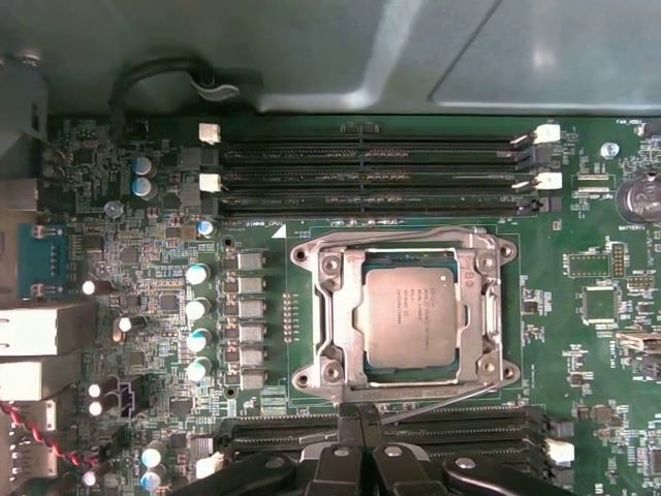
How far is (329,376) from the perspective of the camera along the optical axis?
0.176 m

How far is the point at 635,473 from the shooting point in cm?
18.9

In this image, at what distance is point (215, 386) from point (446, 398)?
103mm

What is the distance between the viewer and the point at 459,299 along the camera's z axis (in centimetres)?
17.9

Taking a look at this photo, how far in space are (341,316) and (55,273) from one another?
0.405ft

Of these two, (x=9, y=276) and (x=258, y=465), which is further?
(x=9, y=276)

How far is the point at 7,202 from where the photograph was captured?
15.3cm

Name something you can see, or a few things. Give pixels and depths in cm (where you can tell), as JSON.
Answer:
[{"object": "cpu cover", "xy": [337, 310], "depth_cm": 17.7}, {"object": "thin wire locking lever", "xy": [446, 402]}]

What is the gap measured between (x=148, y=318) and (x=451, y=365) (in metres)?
0.135

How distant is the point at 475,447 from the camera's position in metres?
0.181

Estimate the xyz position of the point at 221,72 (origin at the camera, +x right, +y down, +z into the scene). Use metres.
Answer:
(-0.042, -0.069, 0.154)

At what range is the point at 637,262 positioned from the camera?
19.2cm

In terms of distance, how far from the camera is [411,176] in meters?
0.184

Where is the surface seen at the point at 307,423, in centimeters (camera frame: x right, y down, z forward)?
(-1.0, 7.4, 17.7)

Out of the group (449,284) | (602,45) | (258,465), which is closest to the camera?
(258,465)

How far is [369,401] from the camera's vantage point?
0.182 m

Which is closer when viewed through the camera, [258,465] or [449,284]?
[258,465]

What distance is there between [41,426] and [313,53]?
0.177 metres
